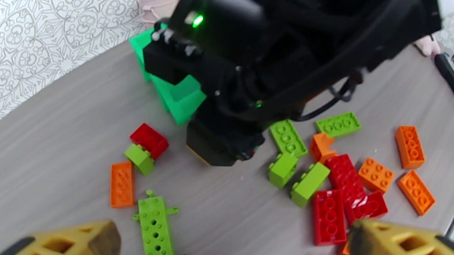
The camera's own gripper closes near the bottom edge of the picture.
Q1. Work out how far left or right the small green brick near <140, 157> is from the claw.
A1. left by 4.5 inches

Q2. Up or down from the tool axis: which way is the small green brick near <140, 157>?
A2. down

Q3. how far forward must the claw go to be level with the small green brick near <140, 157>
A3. roughly 8.0 inches

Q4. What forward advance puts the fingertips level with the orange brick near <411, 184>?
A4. roughly 5.7 inches

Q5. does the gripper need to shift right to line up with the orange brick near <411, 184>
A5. yep

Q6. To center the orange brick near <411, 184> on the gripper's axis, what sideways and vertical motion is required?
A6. right by 9.8 inches / down by 5.2 inches

